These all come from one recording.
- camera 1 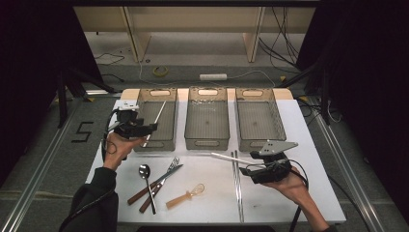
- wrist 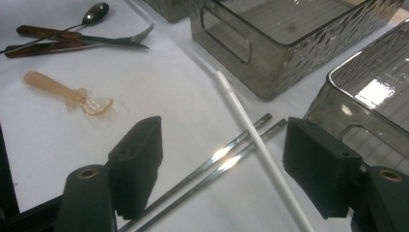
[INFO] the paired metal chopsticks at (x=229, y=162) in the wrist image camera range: 19.6 cm
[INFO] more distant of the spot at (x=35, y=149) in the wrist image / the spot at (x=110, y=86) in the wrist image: the spot at (x=110, y=86) in the wrist image
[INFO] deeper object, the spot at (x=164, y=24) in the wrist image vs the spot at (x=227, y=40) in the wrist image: the spot at (x=164, y=24) in the wrist image
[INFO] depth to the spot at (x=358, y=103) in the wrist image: 13.6 cm
